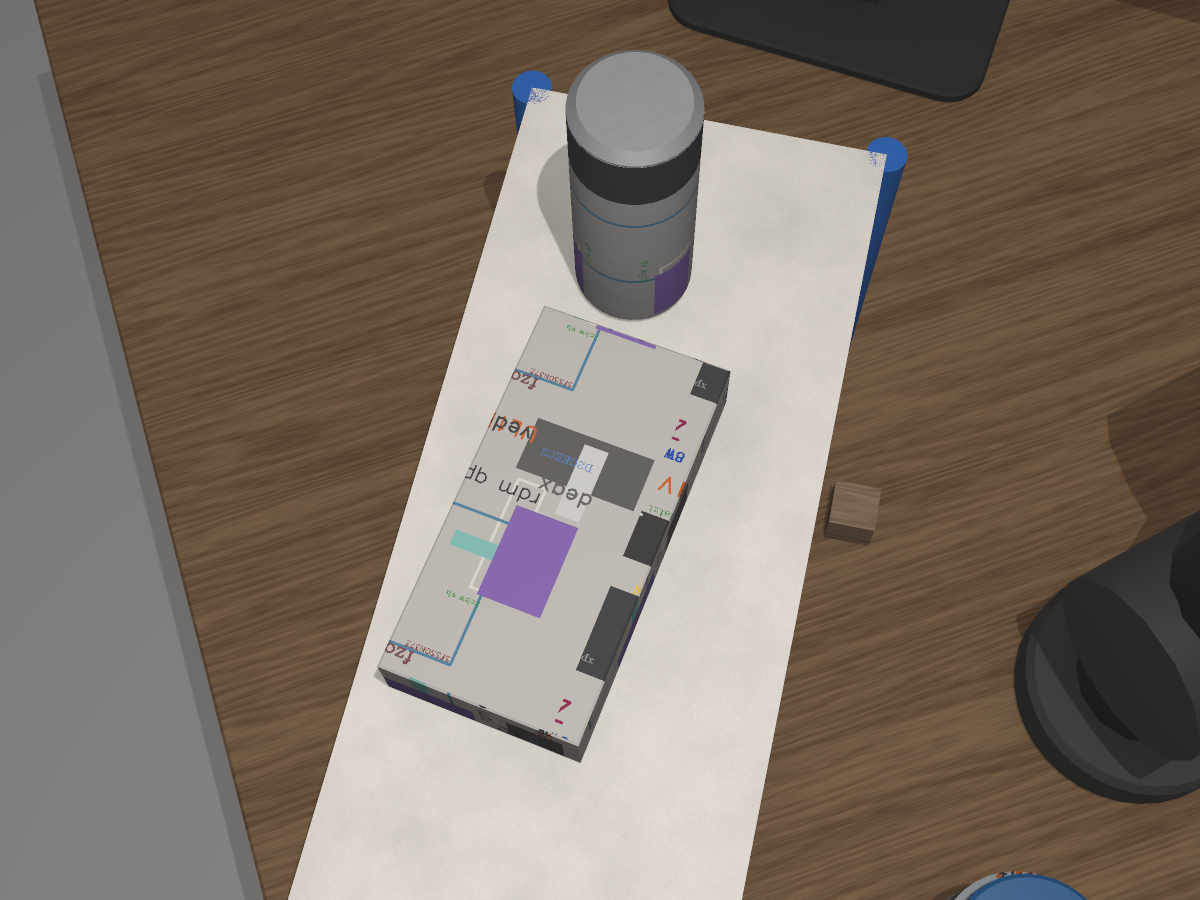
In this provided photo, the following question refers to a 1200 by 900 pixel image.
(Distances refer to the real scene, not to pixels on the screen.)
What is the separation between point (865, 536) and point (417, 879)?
384 millimetres

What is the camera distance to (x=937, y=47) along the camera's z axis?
3.386 feet

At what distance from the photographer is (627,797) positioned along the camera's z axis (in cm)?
62.3

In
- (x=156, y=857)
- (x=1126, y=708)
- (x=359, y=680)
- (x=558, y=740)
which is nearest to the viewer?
(x=558, y=740)

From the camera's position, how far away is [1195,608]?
0.676 meters

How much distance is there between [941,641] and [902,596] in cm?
3.4

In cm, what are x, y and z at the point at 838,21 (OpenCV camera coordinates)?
(16.0, -28.7, 104.1)

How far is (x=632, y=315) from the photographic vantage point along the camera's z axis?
27.37 inches

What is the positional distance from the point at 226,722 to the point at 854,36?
596 millimetres

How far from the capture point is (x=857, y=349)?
96.0cm

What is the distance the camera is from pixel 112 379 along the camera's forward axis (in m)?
1.929

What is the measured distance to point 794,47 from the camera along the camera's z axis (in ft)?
3.391

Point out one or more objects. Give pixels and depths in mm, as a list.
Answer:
- block [852,512]: 891 mm
- box [557,533]: 629 mm

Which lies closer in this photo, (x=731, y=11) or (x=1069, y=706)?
(x=1069, y=706)

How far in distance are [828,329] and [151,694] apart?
4.216 feet

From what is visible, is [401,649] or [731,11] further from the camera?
[731,11]

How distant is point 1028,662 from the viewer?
0.851m

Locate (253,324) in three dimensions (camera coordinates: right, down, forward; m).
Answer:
(-0.217, -0.079, 0.973)
